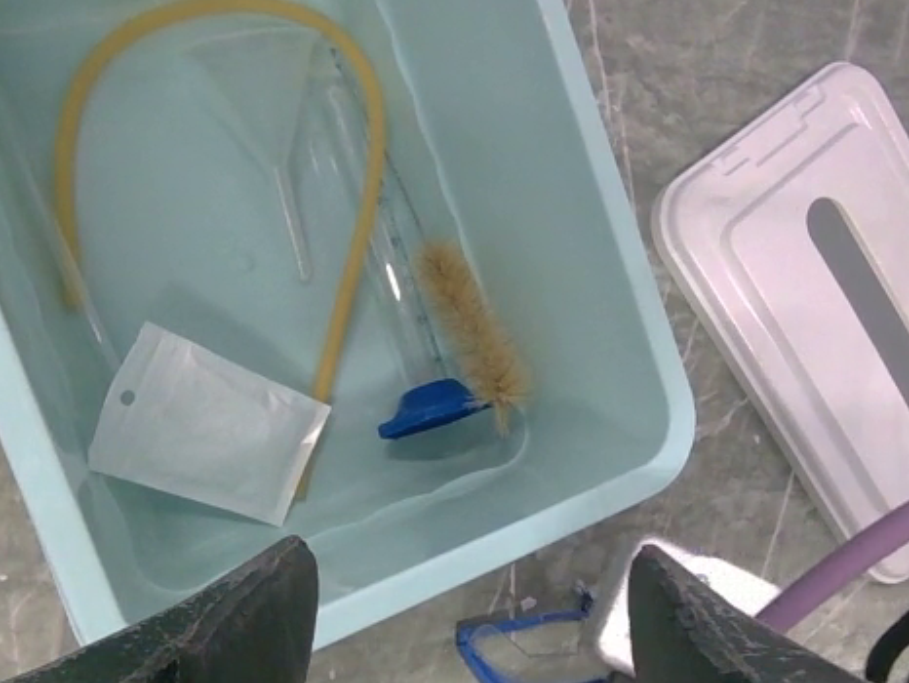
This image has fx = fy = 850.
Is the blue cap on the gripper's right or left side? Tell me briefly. My answer: left.
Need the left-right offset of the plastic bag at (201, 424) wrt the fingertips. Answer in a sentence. It comes to 11.8 centimetres left.
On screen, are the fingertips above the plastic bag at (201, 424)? No.
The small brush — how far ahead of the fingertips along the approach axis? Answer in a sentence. That'd be 19.4 centimetres.
